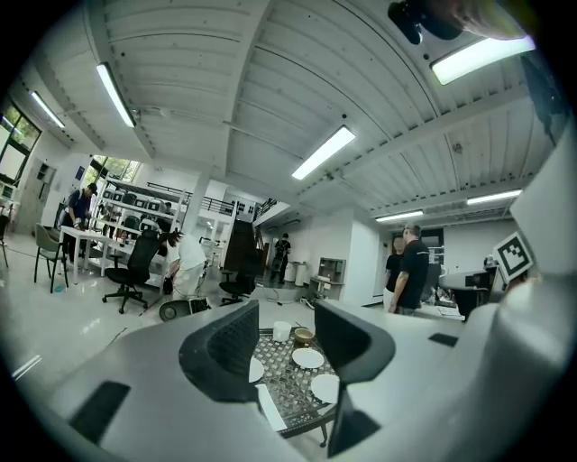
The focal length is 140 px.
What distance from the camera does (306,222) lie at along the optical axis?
533.4cm

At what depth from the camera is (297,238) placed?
18.213 feet

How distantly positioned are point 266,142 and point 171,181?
7.60 m

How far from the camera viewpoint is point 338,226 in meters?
3.77

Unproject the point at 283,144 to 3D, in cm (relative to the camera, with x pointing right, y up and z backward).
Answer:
(-5.3, 145.2, -200.5)

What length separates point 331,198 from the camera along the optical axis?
11.380 ft

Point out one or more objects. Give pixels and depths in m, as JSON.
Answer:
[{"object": "plates", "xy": [308, 358], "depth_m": 0.532}]

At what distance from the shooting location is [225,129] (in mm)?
1562

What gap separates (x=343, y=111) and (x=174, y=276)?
3011 mm

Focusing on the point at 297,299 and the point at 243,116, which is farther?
the point at 297,299

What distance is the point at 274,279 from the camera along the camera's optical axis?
15.485 ft

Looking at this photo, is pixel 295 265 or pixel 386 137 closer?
pixel 386 137

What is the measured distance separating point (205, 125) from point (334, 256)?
4.06 metres

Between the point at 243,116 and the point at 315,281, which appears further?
the point at 315,281

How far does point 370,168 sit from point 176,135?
145.41 inches

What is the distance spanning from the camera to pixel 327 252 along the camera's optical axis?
12.806 feet

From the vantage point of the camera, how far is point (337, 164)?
2.22 metres

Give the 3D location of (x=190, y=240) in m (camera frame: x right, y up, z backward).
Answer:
(-1.310, -0.098, -1.636)
